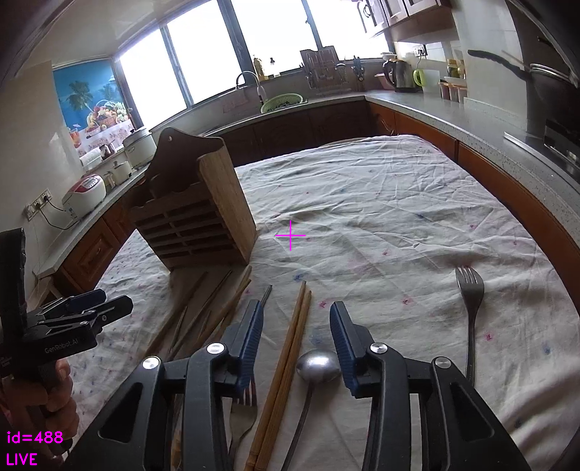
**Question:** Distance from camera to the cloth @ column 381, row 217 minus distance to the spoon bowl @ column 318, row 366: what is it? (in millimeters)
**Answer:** 114mm

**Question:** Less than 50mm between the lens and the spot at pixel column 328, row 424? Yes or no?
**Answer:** no

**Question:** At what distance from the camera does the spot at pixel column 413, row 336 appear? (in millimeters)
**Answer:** 152mm

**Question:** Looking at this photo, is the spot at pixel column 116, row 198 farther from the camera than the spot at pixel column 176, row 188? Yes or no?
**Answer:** yes

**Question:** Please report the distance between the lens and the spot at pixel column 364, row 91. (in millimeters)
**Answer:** 1277mm

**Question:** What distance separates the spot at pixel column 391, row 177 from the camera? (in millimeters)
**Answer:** 338mm

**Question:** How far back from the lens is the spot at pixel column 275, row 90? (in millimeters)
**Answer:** 1461mm

